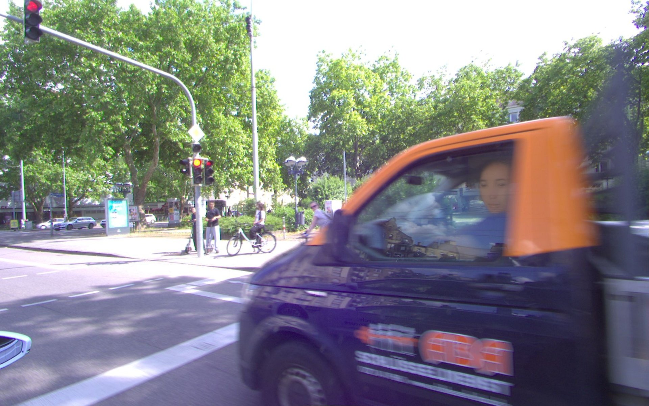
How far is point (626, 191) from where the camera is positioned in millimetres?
1297

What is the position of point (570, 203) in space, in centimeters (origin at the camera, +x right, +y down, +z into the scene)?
(105, -2, 142)

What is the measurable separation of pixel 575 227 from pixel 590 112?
735 millimetres

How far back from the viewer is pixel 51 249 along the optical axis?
15.9 metres

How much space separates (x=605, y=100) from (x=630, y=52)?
35 centimetres

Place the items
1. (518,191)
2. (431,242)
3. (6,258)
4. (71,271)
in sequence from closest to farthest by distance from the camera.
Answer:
(518,191) < (431,242) < (71,271) < (6,258)

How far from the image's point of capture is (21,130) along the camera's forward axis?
75.3 feet

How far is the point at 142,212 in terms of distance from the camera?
28613mm

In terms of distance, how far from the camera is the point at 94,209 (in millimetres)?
72327

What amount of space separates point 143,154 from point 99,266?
108 feet

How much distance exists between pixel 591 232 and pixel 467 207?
19.1 inches

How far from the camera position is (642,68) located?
4.03ft

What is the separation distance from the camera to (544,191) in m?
1.50

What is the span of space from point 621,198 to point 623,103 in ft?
1.21

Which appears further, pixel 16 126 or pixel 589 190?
pixel 16 126

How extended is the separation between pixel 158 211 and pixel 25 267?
248ft

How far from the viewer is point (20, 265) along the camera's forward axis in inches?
425

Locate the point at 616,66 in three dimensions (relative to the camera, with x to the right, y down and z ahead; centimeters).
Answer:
(107, -51, 122)

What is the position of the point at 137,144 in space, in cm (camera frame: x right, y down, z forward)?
(-1865, -621, 3307)

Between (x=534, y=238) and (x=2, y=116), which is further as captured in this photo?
(x=2, y=116)

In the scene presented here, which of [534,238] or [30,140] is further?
[30,140]

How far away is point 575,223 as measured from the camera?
4.55 feet

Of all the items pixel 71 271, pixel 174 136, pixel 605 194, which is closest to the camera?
pixel 605 194
